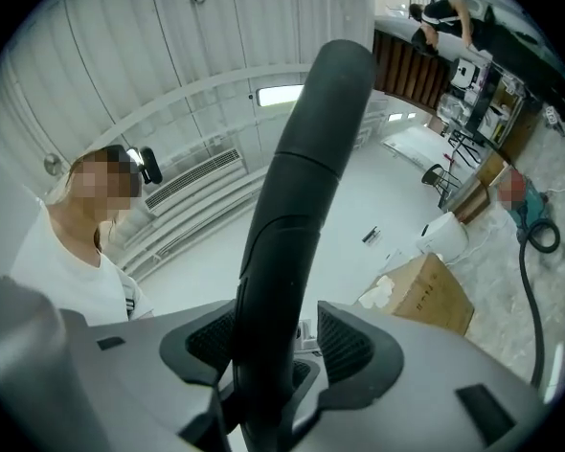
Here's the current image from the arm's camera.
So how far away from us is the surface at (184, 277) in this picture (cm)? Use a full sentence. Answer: The camera sees the surface at (184, 277) at a depth of 167.3 centimeters.
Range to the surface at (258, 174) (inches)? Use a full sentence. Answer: From the lens, the surface at (258, 174) is about 73.5 inches away.
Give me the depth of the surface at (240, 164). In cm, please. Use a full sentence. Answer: The surface at (240, 164) appears at a camera distance of 173.7 centimeters.
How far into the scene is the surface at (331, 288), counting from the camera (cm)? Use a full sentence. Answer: The surface at (331, 288) appears at a camera distance of 149.8 centimeters.
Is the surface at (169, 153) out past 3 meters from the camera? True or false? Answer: false
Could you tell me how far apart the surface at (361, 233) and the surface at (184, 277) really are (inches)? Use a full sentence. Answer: The real-world distance between the surface at (361, 233) and the surface at (184, 277) is approximately 98.3 inches.
